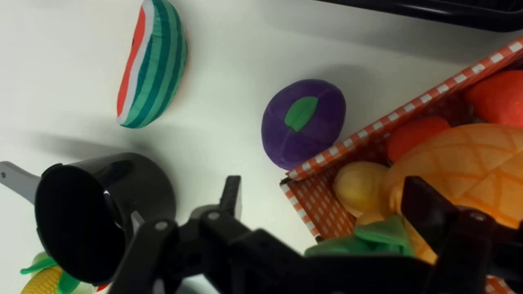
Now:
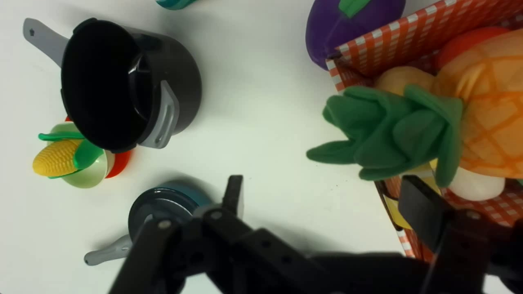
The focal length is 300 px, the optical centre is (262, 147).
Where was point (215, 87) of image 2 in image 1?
[189, 190]
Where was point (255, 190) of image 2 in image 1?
hidden
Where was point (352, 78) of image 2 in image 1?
[309, 187]
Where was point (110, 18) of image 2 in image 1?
[80, 139]
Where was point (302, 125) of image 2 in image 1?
[278, 216]
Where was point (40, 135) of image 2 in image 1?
[22, 271]
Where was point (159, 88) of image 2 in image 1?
[129, 221]
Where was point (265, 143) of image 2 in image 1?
hidden
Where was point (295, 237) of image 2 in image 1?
out of view
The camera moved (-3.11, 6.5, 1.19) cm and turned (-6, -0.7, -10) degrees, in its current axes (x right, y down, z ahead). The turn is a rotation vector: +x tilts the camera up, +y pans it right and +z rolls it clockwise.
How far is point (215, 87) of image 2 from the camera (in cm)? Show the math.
In image 1: (189, 190)
Lens distortion: small
Without the rotation = (189, 190) rotated by (6, 0.7, 10) degrees = (190, 146)
Disparity in y = 146 − 87 = 59 px
Pixels from centre = 146 − 147 = -1 px
Depth = (focal length × move down − pixels from centre × move ahead) ÷ disparity = (300 × 6.5 − (-1) × 1.19) ÷ 59 = (1950 − (-1.19)) ÷ 59 = 1951.19 ÷ 59 = 33.1 cm
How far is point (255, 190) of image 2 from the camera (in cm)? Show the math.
In image 1: hidden, so can't triangulate
Estimated depth ≈ 34.5 cm
